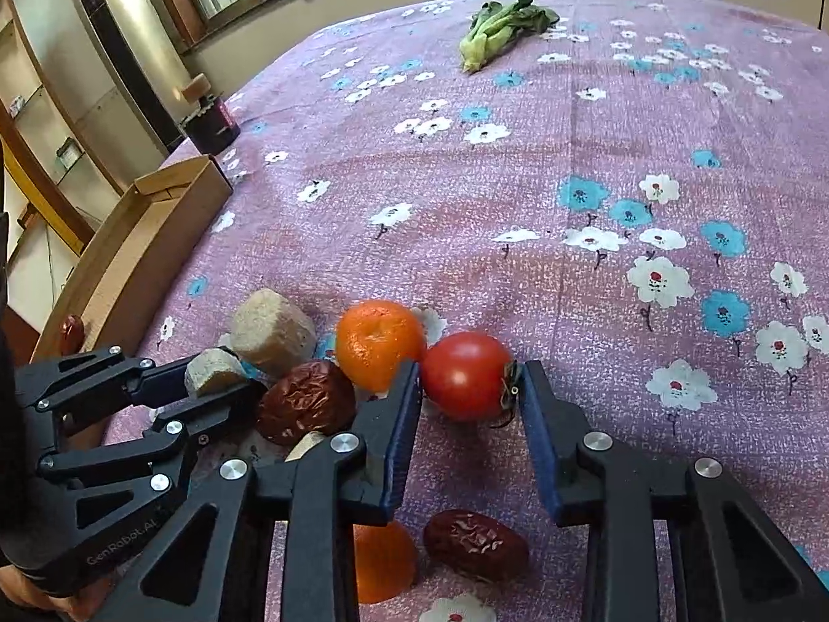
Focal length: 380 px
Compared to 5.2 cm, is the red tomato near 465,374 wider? nope
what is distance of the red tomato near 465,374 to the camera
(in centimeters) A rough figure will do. Roughly 11 cm from the viewpoint.
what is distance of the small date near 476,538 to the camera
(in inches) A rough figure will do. 4 in from the camera.
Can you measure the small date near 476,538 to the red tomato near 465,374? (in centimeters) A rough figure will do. That's roughly 5 cm.
